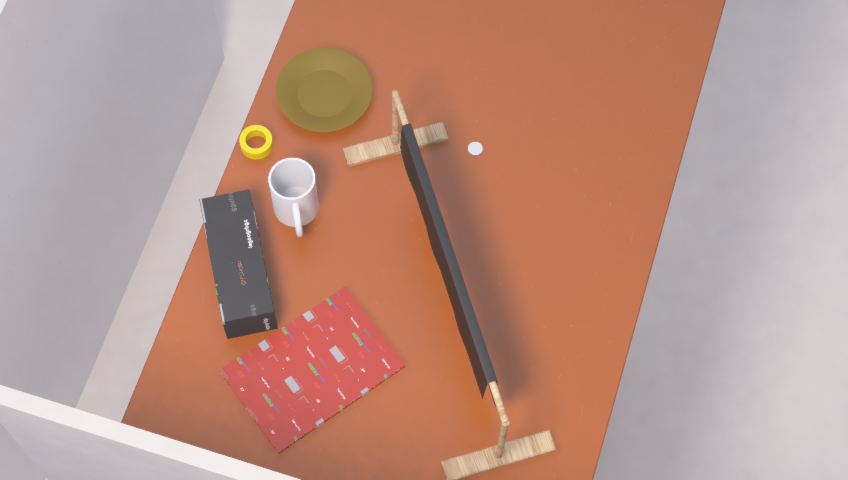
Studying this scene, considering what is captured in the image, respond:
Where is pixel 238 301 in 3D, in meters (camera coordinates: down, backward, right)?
(0.087, -2.163, -0.264)

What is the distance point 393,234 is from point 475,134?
0.694ft

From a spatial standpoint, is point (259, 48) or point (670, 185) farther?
point (259, 48)

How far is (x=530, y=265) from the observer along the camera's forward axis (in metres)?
2.268

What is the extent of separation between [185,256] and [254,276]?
0.937m

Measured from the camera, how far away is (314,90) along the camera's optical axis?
2.379 meters

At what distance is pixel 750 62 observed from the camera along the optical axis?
129.24 inches

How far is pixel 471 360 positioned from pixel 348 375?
0.204 meters

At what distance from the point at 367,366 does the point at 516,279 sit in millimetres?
260

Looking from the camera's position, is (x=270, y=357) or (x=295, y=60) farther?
(x=295, y=60)

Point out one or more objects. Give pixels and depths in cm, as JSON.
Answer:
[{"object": "mug", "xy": [294, 193], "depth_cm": 230.7}, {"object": "book", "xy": [312, 369], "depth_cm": 218.9}]

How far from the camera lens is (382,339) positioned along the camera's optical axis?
2208 mm

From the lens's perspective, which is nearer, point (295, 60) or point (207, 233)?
point (207, 233)

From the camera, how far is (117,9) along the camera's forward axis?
2.549 m

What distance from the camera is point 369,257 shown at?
2.270 meters

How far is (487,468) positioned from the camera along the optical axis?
2.131 meters

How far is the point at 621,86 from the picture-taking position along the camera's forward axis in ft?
7.850

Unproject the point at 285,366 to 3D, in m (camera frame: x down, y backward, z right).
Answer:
(0.182, -2.190, -0.199)
